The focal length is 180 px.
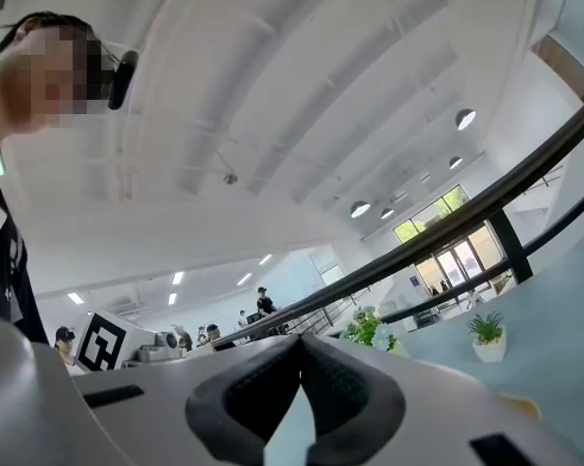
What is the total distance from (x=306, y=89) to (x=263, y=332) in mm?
3332

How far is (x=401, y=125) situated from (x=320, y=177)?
2397 millimetres

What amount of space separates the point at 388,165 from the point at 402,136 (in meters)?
0.94

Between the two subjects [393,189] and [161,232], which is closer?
[161,232]

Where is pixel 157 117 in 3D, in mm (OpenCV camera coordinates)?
(-1658, -1448, 1749)

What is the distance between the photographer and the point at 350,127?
343.6 cm

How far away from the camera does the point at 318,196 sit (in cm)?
487.3

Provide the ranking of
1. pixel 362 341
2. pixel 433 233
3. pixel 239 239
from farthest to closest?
pixel 239 239 → pixel 433 233 → pixel 362 341

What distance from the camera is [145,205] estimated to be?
8.422ft

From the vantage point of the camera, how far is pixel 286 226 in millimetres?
4430

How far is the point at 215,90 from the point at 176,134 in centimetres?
78.9

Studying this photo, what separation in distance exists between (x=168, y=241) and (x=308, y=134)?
3.14m

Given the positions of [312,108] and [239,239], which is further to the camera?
[239,239]

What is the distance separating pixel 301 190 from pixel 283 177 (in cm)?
76.1

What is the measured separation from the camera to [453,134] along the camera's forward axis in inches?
151.58

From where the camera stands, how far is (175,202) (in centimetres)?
294.9

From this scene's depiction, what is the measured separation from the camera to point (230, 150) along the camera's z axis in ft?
9.40

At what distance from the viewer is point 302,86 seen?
242.5 cm

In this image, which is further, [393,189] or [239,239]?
[393,189]

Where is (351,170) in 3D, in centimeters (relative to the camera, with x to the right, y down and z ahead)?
(155.8, -167.7, 451.6)

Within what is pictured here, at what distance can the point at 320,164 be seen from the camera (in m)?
4.02

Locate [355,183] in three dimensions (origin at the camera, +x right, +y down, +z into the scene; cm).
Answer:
(179.3, -143.8, 491.4)

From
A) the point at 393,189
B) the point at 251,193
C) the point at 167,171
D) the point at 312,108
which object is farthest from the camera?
the point at 393,189
